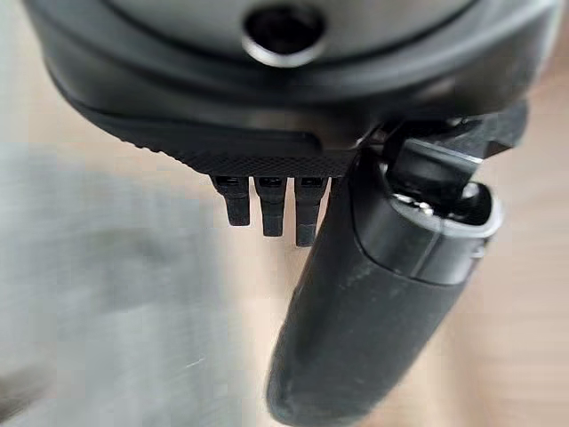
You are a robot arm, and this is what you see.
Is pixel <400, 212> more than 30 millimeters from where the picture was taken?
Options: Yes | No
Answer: Yes
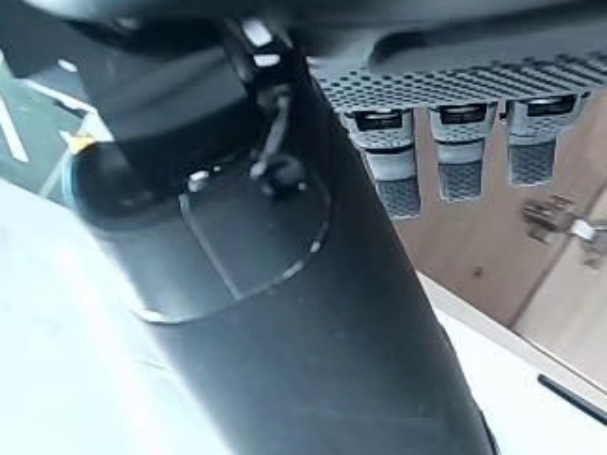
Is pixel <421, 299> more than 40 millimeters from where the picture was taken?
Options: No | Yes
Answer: Yes
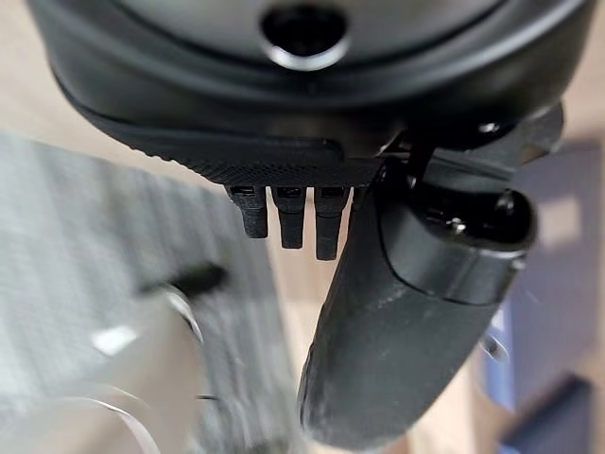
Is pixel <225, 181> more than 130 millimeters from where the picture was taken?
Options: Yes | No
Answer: No
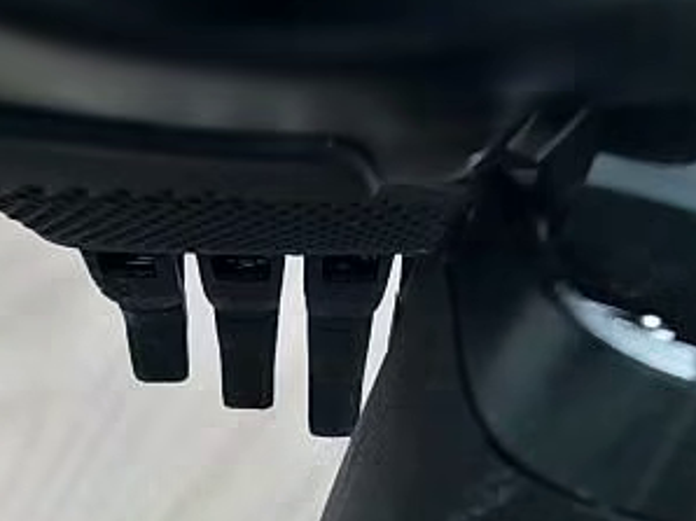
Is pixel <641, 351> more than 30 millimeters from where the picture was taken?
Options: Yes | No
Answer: Yes
